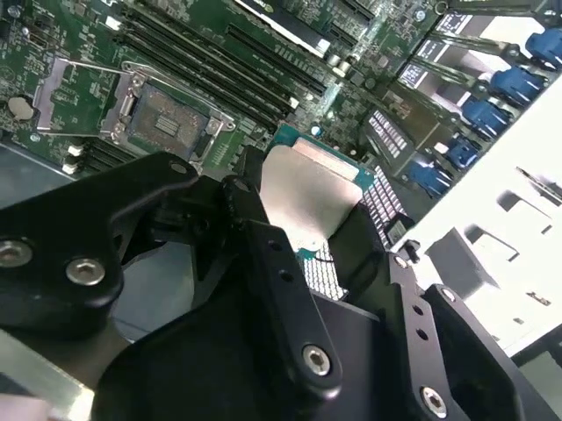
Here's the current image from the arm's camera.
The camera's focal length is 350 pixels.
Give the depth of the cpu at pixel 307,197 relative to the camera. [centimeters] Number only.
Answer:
14.2
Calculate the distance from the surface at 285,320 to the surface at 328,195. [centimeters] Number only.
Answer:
8.2
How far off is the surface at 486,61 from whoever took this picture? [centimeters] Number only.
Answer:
27.3
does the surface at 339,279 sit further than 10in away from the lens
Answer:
No
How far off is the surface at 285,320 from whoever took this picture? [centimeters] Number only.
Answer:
6.6
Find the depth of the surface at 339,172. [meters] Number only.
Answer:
0.138
